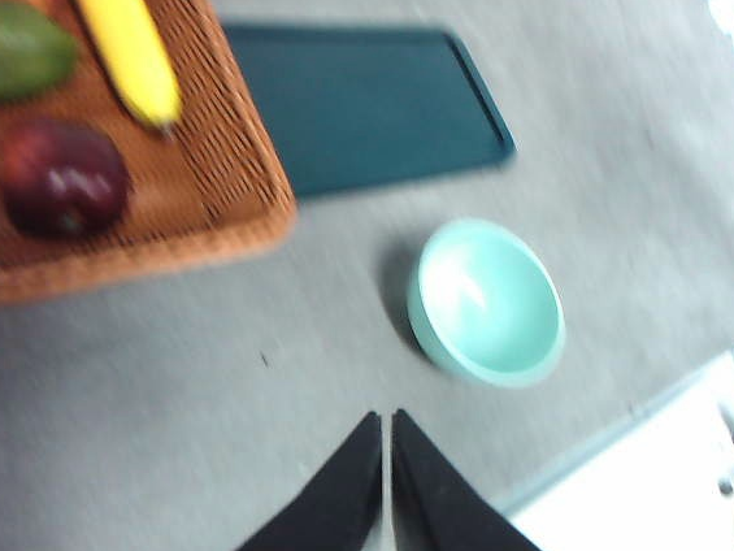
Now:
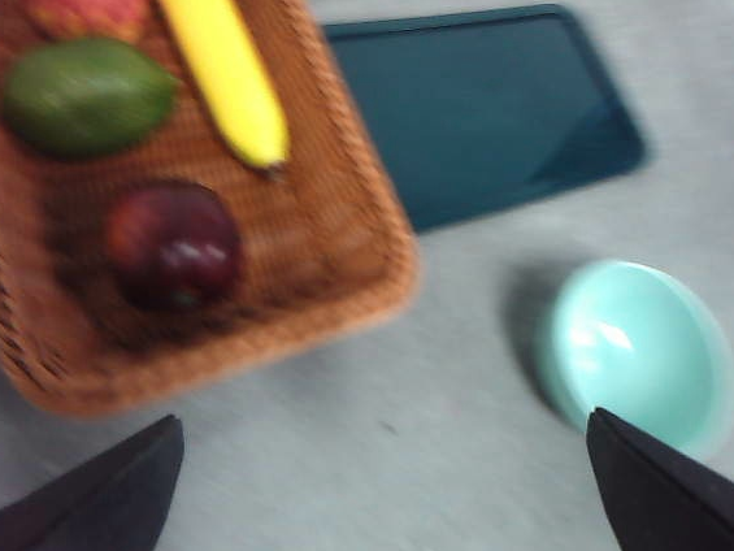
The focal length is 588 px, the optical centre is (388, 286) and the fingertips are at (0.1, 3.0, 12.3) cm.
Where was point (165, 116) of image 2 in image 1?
[67, 76]
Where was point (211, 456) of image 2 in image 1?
[86, 374]
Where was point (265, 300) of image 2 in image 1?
[149, 235]
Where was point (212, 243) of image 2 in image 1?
[101, 174]
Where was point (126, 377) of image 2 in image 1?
[6, 277]
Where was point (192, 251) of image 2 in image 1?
[80, 177]
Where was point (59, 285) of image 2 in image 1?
out of view
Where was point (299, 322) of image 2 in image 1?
[178, 245]
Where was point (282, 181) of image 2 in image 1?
[175, 142]
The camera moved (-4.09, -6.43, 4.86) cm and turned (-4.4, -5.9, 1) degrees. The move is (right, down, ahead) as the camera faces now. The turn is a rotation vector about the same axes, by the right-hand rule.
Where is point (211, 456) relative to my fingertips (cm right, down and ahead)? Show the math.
Match in image 1: (86, 374)
Lens distortion: small
Without the rotation = (86, 374) rotated by (4.4, 5.9, -1) degrees = (162, 330)
Parallax in y = 330 − 456 = -126 px
Pixels from centre = 330 − 286 = 44 px
Depth = (focal length × move down − pixels from centre × move ahead) / parallax = (588 × (-6.43) − 44 × 4.86) / (-126) = (-3780.84 − 213.84) / (-126) = -3994.68 / (-126) = 31.7 cm
Right of the camera = (x − centre x) × depth / focal length = (211 − 388) × 31.7 / 588 = -9.5 cm
Down from the camera = (y − centre y) × depth / focal length = (456 − 286) × 31.7 / 588 = 9.2 cm
Offset = (right, down, depth) − fingertips = (-9.5, 9.2, 31.7) − (0.1, 3.0, 12.3) = (-9.6, 6.2, 19.4) cm
Between the fingers? no
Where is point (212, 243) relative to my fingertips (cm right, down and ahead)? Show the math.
Match in image 1: (101, 174)
Lens distortion: small
Without the rotation = (101, 174) rotated by (4.4, 5.9, -1) degrees = (166, 137)
Parallax in y = 137 − 243 = -106 px
Pixels from centre = 137 − 286 = -149 px
Depth = (focal length × move down − pixels from centre × move ahead) / parallax = (588 × (-6.43) − (-149) × 4.86) / (-106) = (-3780.84 − (-724.14)) / (-106) = -3056.7 / (-106) = 28.8 cm
Right of the camera = (x − centre x) × depth / focal length = (212 − 388) × 28.8 / 588 = -8.6 cm
Down from the camera = (y − centre y) × depth / focal length = (243 − 286) × 28.8 / 588 = -2.1 cm
Offset = (right, down, depth) − fingertips = (-8.6, -2.1, 28.8) − (0.1, 3.0, 12.3) = (-8.7, -5.1, 16.5) cm
Between the fingers? no
